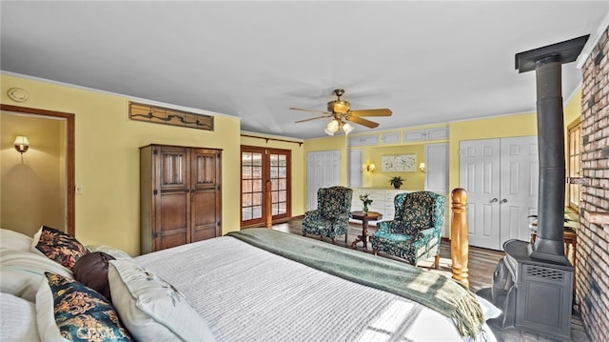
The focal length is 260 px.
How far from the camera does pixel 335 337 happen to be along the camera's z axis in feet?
3.39

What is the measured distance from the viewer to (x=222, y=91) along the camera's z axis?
3.12 metres

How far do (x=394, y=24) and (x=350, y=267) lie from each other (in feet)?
5.37

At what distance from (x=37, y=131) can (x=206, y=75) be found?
3.06m

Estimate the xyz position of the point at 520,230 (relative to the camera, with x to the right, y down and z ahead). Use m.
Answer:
(3.41, 0.93, 4.04)

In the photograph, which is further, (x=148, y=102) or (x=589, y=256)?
(x=148, y=102)

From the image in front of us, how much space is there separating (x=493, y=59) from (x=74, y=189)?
4474 mm

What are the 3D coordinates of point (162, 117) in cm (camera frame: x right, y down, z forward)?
(-206, -77, 371)

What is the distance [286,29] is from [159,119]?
2762 millimetres

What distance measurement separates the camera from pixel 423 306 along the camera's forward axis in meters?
1.26

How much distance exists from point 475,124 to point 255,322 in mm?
4799

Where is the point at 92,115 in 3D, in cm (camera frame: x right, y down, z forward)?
(-255, -67, 309)

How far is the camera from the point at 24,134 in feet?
11.9

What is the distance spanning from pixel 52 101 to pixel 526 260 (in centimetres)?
481

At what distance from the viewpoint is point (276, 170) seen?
6.68 meters

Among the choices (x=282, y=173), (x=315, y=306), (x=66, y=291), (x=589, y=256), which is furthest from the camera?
(x=282, y=173)

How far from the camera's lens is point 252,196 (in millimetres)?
6160

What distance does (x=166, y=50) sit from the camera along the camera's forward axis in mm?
2051

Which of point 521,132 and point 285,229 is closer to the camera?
point 521,132

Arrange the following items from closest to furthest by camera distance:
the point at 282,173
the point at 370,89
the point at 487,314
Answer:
the point at 487,314, the point at 370,89, the point at 282,173

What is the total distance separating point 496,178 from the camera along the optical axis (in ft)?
13.9

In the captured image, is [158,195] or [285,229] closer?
[158,195]

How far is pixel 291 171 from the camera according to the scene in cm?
699
